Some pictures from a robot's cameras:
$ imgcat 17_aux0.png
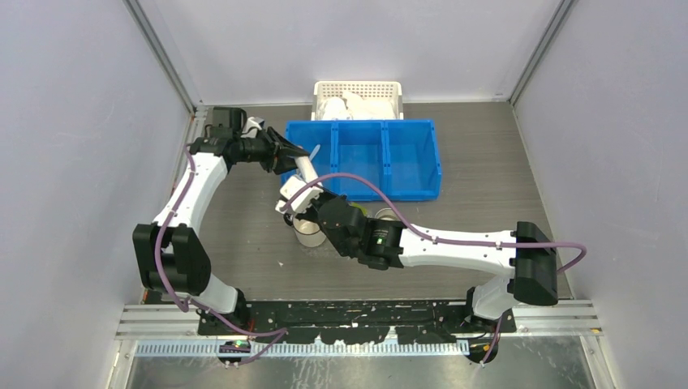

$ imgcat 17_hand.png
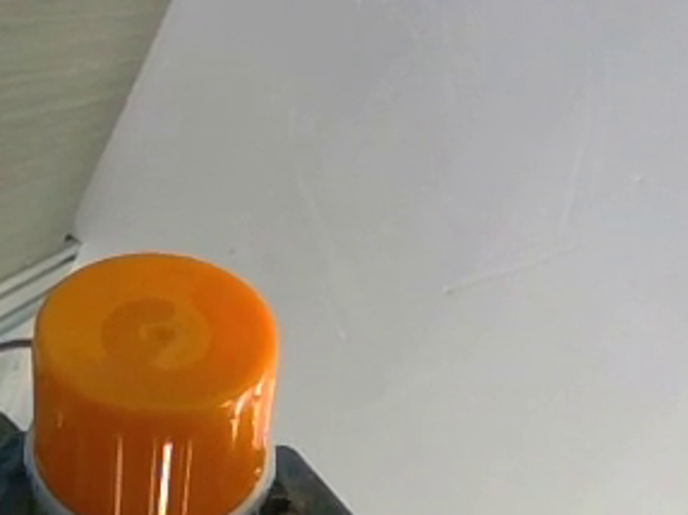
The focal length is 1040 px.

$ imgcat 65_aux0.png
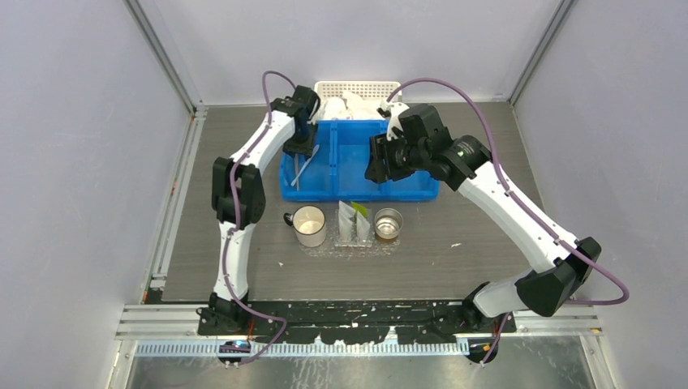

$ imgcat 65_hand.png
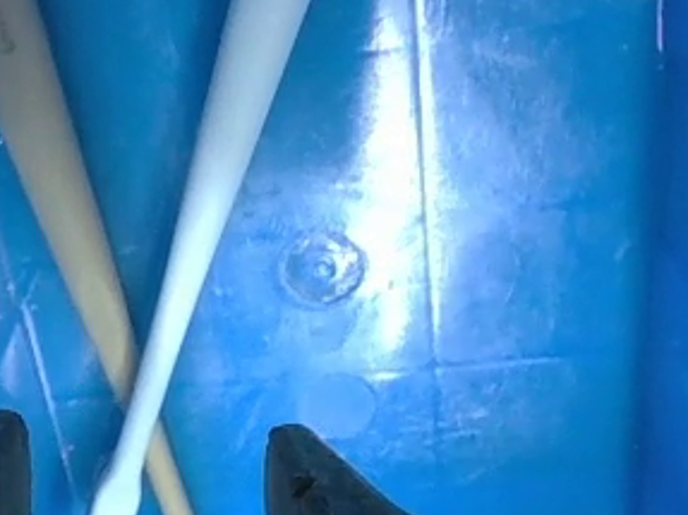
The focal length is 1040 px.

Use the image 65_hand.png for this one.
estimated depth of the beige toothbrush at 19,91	0.177 m
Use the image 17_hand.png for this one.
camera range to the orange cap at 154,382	0.103 m
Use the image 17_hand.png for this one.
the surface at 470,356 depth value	0.875 m
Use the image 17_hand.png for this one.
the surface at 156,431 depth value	0.102 m
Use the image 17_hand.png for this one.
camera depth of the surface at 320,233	0.868 m
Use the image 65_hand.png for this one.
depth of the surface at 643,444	0.231 m
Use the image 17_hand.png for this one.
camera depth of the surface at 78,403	0.102 m
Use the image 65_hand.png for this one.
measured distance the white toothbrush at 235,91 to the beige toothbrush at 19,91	0.038 m
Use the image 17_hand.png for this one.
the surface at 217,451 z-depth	0.106 m
